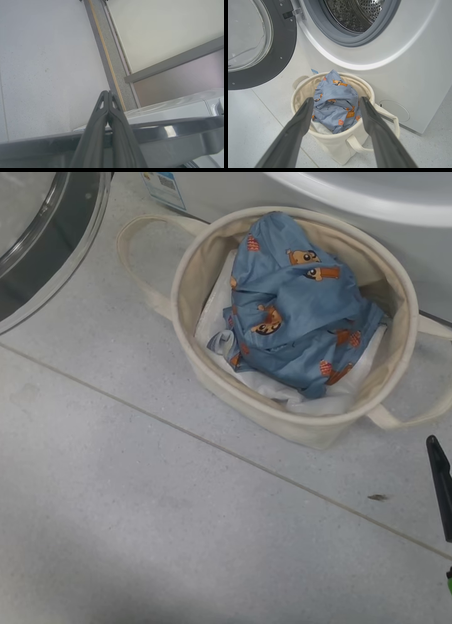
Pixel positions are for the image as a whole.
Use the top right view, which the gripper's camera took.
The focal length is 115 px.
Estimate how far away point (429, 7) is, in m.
0.198
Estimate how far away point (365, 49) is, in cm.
37.0
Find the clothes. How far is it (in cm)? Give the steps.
Position in the image: (335, 102)
Opposite edges: (318, 122), (352, 87)
Apparent size = sqrt((352 - 318)^2 + (122 - 87)^2) = 49 px
Actual size: about 17.4 cm
Depth = focal length * actual size / apparent size = 115 * 17.4 / 49 = 40.8 cm
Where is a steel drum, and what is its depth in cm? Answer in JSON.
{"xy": [358, 13], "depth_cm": 62.3}
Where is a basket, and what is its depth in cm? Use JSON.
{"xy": [337, 144], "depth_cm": 29.4}
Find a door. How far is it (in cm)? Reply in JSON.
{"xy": [235, 39], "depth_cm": 36.9}
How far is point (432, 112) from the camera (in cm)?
31.6
